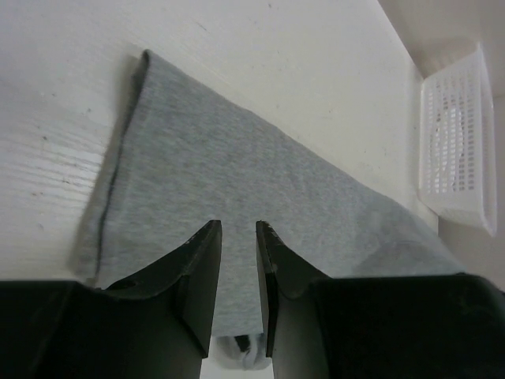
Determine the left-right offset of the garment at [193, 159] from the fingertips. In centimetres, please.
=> 3.2cm to the left or so.
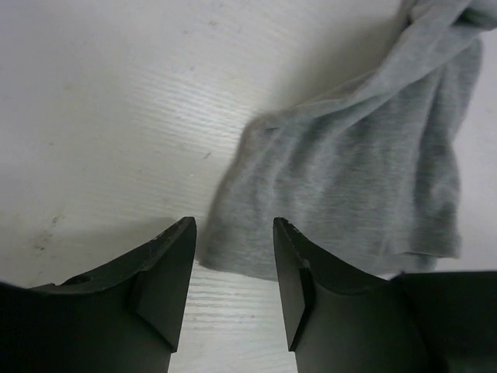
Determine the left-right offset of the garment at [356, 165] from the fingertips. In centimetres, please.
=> 8.0cm to the right or so.
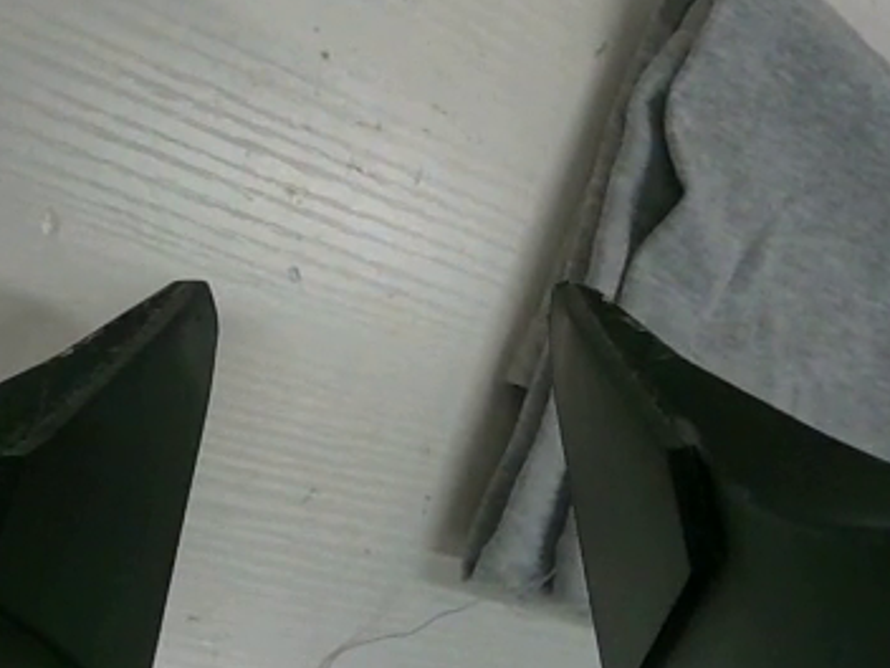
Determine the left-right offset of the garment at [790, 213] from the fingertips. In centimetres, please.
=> 10.5cm to the right or so.
